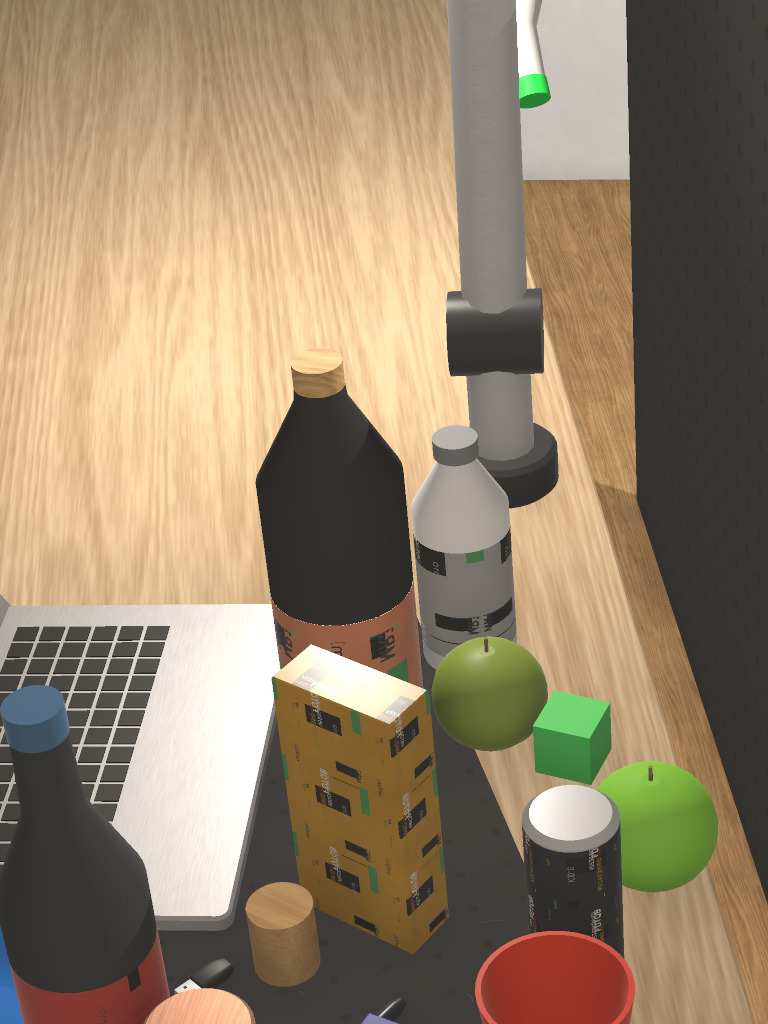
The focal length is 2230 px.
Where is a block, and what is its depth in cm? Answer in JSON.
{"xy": [572, 737], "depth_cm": 141.1}
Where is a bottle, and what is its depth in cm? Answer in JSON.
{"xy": [337, 529], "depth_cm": 128.8}
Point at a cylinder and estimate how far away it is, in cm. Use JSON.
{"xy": [283, 934], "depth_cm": 127.4}
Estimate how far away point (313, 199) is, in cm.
218.1
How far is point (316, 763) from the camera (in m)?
1.274
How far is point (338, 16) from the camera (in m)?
2.584
